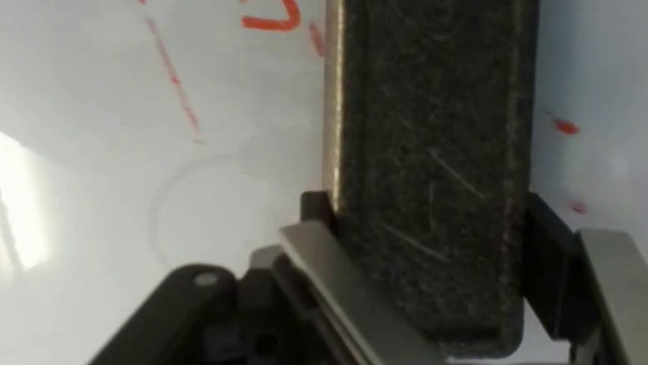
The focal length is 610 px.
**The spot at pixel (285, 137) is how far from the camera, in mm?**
181 mm.

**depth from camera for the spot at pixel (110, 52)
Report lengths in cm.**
17.4 cm.

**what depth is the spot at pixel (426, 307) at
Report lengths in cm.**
14.3 cm.

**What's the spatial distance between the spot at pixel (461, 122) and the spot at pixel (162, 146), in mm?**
89 mm.

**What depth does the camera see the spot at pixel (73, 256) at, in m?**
0.187 m.

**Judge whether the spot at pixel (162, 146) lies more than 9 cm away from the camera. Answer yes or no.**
Yes.

